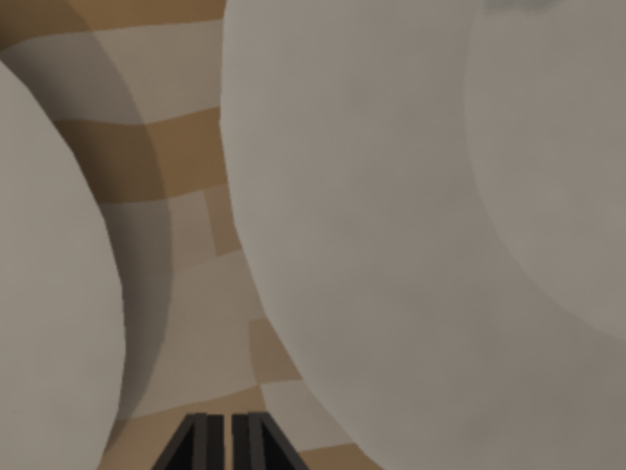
camera to the point at [583, 343] distance pls
Use a full sentence.
The estimated depth of the point at [583, 343] from the camera is 23.5 cm.
What distance is the point at [153, 97] from the camera at? Use a full sentence.
In camera coordinates, the point at [153, 97] has a depth of 20.8 cm.
Where along the depth axis is the point at [210, 354], counting from the camera? Use a full sentence.
From where the picture was taken, the point at [210, 354] is about 23.4 cm away.
distance from camera to the point at [390, 268]? Use a full sentence.
In camera coordinates, the point at [390, 268] has a depth of 21.5 cm.
Calculate the distance from the point at [422, 72] to the point at [368, 180]. Use a full sentence.
The distance of the point at [422, 72] from the point at [368, 180] is about 2.5 cm.
Compute the depth of the point at [582, 201] in camera coordinates. Use a full sentence.
The picture puts the point at [582, 201] at a depth of 22.2 cm.
How far does the point at [368, 180] lie from the point of view of this shot? Tell me briefly.
The point at [368, 180] sits 20.7 cm from the camera.
Along the viewing direction, how far away is the point at [422, 72]? Use a full sentence.
The distance from the camera to the point at [422, 72] is 20.4 cm.
